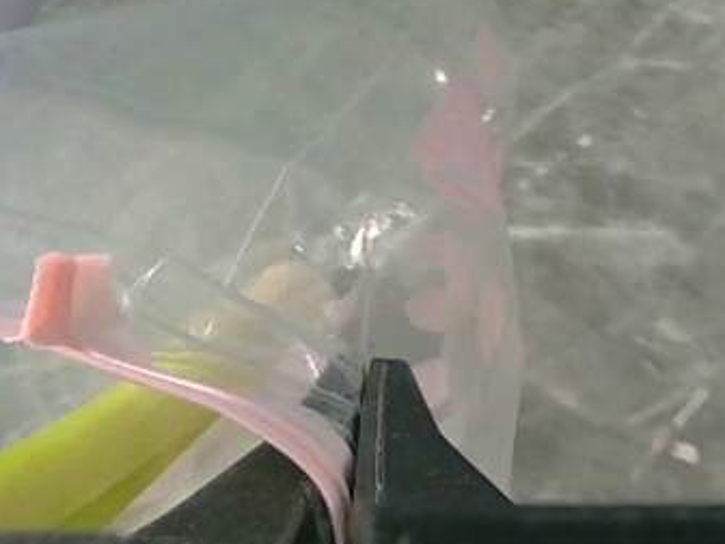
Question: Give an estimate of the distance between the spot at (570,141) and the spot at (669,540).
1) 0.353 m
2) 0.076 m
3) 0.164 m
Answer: 1

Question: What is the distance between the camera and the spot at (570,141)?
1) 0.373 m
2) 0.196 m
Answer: 1

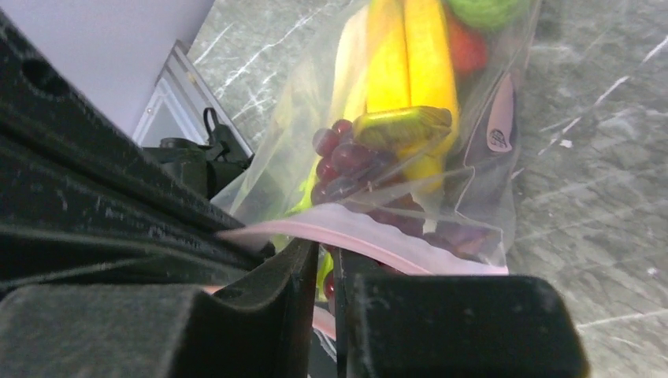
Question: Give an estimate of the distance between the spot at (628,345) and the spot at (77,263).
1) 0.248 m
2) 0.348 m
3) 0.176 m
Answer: 2

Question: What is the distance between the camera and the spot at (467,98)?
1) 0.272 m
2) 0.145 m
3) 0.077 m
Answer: 1

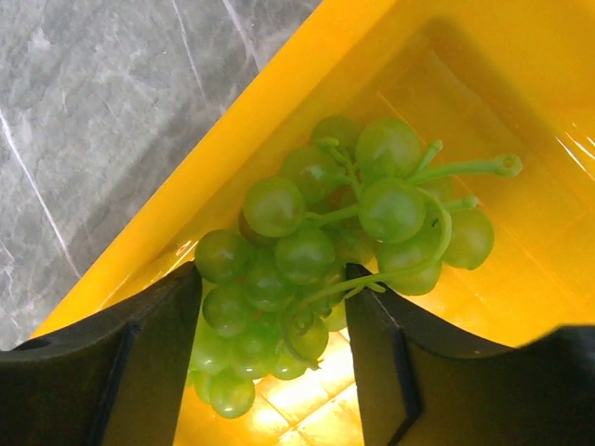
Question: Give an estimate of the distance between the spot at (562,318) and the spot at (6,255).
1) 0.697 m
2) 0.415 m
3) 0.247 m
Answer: 3

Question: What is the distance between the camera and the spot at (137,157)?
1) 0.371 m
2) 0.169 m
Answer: 2

